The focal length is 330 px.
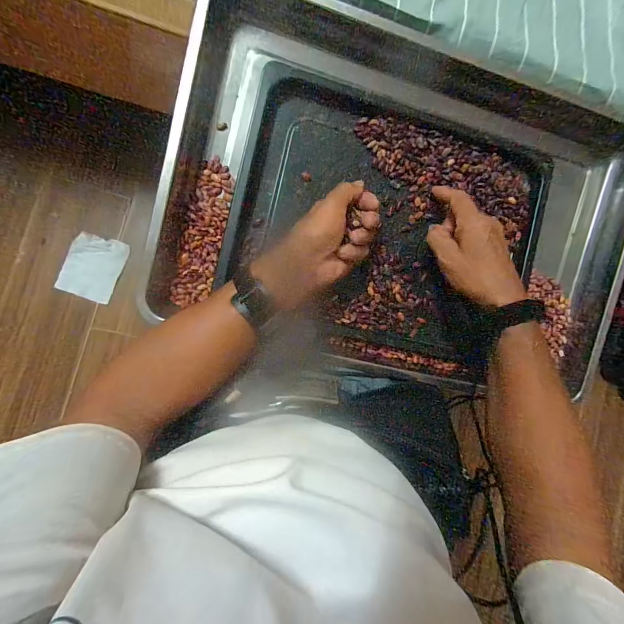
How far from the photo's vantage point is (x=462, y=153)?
40.1 centimetres

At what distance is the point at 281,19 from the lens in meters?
0.365

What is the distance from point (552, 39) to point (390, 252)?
0.332 metres

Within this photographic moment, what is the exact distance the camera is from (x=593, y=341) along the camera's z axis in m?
0.443

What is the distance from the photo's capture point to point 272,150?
386mm

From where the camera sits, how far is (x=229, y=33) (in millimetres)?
354

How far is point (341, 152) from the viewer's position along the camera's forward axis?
39.8cm

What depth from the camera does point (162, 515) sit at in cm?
24.3

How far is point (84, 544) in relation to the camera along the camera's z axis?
0.209 meters

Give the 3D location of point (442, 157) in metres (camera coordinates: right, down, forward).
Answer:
(0.168, -0.200, 0.400)

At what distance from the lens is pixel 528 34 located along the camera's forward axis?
1.220 feet

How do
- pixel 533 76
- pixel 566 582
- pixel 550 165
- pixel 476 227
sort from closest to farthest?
1. pixel 566 582
2. pixel 476 227
3. pixel 533 76
4. pixel 550 165

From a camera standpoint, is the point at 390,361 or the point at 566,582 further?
the point at 390,361

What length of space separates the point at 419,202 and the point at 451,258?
0.101 meters

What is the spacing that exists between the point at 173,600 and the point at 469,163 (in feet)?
1.621

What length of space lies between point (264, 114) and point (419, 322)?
0.317 metres

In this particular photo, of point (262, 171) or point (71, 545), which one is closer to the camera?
point (71, 545)

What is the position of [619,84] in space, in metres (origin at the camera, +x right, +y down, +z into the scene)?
(0.400, -0.297, 0.391)

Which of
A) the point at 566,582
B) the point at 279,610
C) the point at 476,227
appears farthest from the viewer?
the point at 476,227

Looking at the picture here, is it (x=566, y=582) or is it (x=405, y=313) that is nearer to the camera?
(x=566, y=582)

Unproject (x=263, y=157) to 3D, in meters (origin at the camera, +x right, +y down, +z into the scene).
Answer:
(-0.057, -0.188, 0.386)

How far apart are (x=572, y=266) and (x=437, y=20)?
1.237 ft

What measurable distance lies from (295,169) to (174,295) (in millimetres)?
210
